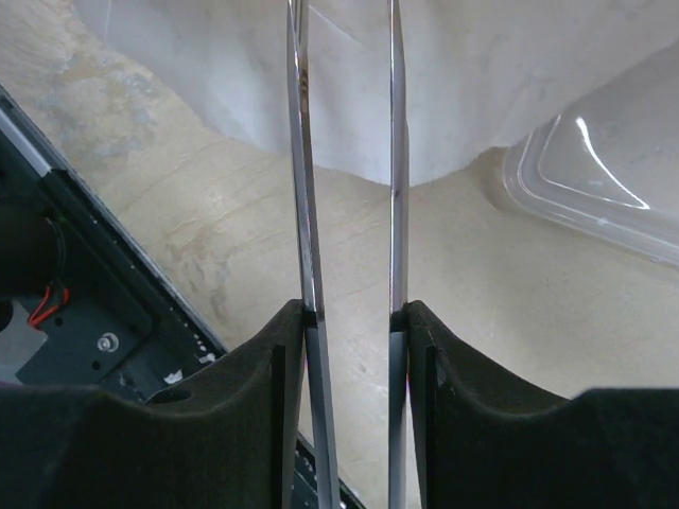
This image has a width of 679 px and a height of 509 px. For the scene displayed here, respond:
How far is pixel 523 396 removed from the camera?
73mm

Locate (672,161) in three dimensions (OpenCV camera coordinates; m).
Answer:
(0.184, -0.051, 0.242)

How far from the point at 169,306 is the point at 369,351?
0.453 ft

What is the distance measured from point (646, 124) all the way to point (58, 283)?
14.84 inches

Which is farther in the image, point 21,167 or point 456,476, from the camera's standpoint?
point 21,167

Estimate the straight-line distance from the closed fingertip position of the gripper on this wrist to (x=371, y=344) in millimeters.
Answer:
146

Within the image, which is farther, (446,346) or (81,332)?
(81,332)

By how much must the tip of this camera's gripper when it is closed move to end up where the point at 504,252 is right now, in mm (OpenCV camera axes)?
(92, -19, 117)

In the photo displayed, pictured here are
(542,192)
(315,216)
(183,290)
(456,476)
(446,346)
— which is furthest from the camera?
(183,290)

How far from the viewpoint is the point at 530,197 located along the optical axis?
0.854ft

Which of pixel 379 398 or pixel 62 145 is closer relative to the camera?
pixel 379 398

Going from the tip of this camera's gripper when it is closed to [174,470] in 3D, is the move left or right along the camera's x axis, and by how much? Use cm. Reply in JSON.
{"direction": "left", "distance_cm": 2.3}

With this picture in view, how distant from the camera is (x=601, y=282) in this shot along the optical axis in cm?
25.6

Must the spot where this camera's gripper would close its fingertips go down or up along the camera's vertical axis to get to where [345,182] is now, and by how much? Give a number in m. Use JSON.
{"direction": "up", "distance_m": 0.062}

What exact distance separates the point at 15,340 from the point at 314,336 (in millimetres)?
309

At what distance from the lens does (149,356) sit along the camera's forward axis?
31.8 centimetres

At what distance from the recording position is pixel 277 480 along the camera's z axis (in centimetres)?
8.8

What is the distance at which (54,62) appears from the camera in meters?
0.32

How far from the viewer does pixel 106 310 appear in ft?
1.03

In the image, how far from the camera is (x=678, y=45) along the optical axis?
23.6cm

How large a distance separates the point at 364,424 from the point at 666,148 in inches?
9.50

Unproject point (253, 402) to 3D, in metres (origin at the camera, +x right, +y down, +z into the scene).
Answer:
(-0.014, 0.024, 0.075)

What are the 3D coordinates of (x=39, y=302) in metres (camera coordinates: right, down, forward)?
(-0.204, 0.033, 0.319)

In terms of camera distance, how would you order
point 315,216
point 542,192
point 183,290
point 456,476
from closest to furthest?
point 456,476
point 542,192
point 315,216
point 183,290

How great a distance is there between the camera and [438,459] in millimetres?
79

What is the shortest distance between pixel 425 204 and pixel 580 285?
0.10 metres
